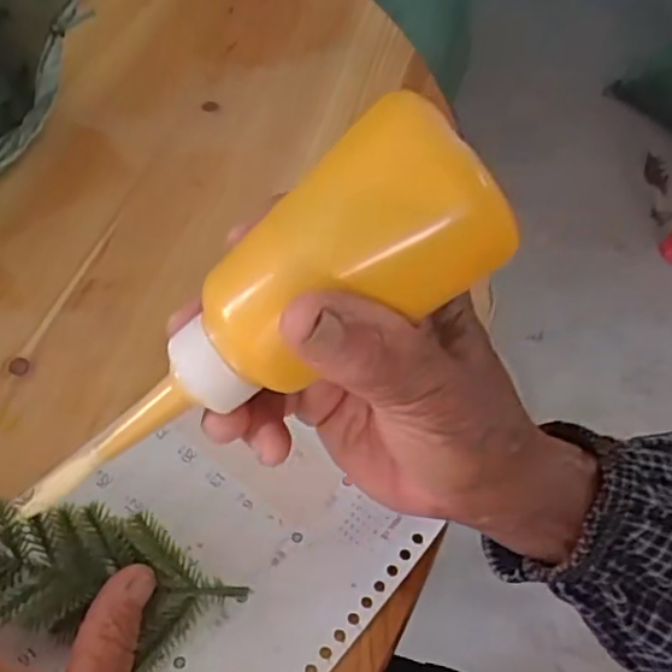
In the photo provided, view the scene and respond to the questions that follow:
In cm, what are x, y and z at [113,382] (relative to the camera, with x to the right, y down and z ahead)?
(-10.6, 2.3, 32.9)

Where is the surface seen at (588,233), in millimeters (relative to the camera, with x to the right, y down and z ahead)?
(485, -196, 1491)

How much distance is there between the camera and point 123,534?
265 millimetres

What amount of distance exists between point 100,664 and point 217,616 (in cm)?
5.0

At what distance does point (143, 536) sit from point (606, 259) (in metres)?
1.349

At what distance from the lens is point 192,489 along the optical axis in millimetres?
296

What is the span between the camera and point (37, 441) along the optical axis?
0.991 feet

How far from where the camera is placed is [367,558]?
28.5cm

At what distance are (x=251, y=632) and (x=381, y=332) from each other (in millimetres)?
139

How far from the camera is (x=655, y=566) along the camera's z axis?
280 millimetres

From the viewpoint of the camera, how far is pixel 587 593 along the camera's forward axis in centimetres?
29.2

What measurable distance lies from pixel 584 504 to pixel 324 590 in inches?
3.99

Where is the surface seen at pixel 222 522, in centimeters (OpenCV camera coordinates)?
(-4.8, 7.8, 28.9)

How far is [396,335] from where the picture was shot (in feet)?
0.646

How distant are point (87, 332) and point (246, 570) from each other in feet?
0.484

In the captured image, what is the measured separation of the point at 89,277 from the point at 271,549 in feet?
0.595

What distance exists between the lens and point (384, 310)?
0.642 ft

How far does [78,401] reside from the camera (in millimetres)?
320
